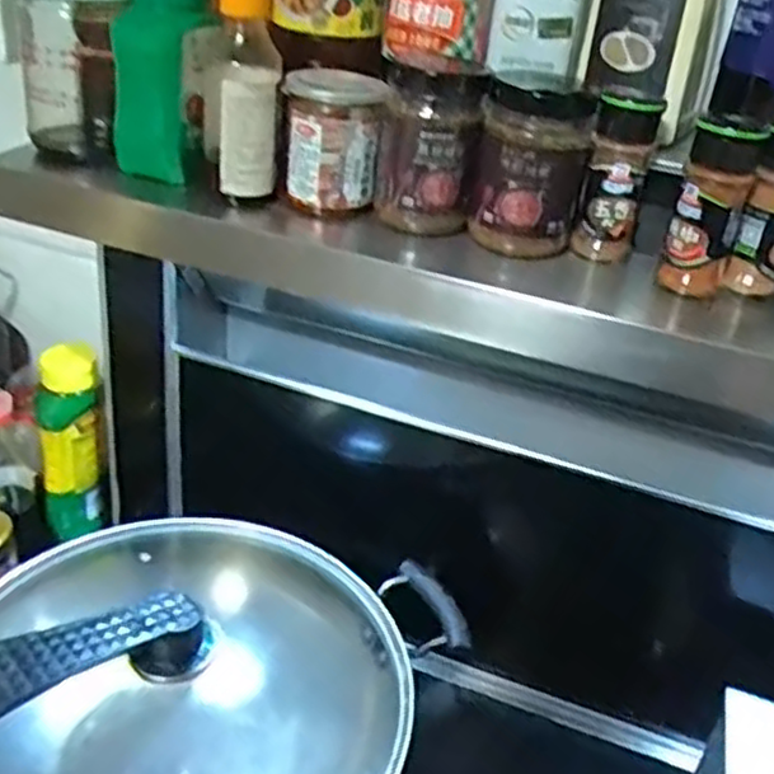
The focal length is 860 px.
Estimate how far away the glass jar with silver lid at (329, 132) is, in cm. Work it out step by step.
Endpoints: (334, 68), (334, 215)
True size ≈ 9.8 cm
Size in the image = 215 − 68 = 147 px
Distance from the camera = focal length × true size / size in the image = 860 × 9.8 / 147 = 57.3 cm
